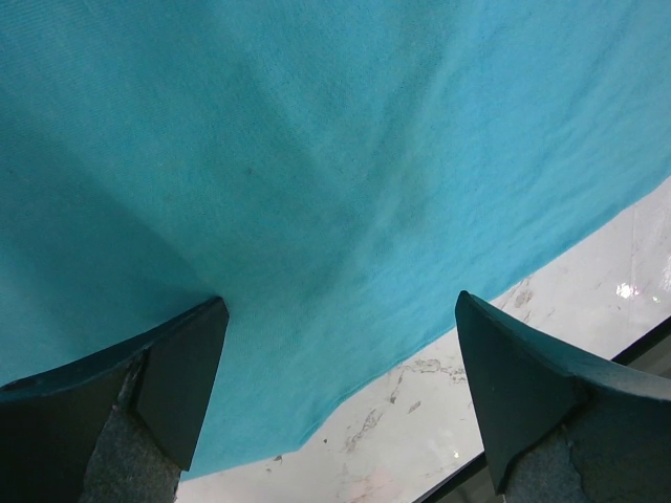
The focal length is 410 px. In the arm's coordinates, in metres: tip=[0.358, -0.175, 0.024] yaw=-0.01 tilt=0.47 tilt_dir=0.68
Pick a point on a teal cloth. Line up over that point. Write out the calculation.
Teal cloth: at (337, 165)
Spot straight below the gripper: (321, 278)
Error right in the picture: about 0.007 m
Error up in the picture: about 0.047 m
Picture right, in the arm's axes = (cos(yaw), sin(yaw)) = (cos(-0.01), sin(-0.01)) = (1.000, -0.010)
Picture up, in the arm's axes = (-sin(yaw), cos(yaw)) = (0.010, 1.000)
Move = error right * picture right + error up * picture up = 0.007 * (1.000, -0.010) + 0.047 * (0.010, 1.000) = (0.007, 0.047) m
New position = tip + move = (0.358, -0.175) + (0.007, 0.047) = (0.365, -0.128) m
Distance to move = sqrt(0.007^2 + 0.047^2) = 0.048 m
Already lined up (within 0.02 m)? 0.048 >= 0.02, so no
